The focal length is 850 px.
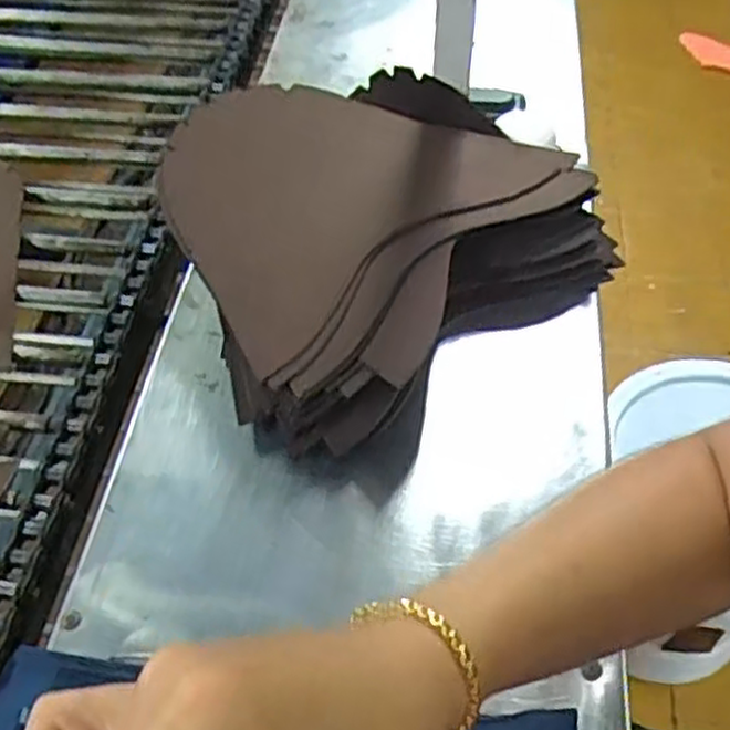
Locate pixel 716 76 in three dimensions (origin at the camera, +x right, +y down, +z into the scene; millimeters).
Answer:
(850, -697, 2043)

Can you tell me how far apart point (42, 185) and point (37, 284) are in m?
0.128

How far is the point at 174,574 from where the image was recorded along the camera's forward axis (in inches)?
18.49

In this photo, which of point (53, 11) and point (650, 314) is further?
point (650, 314)

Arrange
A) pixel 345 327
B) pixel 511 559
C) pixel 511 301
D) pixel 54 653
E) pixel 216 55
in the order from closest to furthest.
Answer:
pixel 511 559, pixel 54 653, pixel 345 327, pixel 511 301, pixel 216 55

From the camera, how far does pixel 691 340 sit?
1563 millimetres

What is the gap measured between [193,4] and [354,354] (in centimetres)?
58.4

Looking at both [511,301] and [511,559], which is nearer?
[511,559]

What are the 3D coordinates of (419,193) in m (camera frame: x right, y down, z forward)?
(0.039, -0.123, 0.609)

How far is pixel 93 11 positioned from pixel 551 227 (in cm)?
59.3

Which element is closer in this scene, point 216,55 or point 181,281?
point 181,281

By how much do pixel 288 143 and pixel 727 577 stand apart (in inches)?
16.62

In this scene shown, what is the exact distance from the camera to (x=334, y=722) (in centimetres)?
21.2

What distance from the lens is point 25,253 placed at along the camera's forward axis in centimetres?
65.5

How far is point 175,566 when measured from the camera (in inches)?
18.58

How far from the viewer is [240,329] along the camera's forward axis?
52.1 cm

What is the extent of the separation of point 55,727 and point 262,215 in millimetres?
406

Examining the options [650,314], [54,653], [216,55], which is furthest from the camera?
[650,314]

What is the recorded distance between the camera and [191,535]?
1.581 feet

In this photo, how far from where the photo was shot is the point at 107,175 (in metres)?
0.721

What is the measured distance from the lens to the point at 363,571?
461 millimetres

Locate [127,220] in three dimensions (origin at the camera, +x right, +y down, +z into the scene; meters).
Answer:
(-0.189, -0.115, 0.681)

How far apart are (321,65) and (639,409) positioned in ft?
1.789
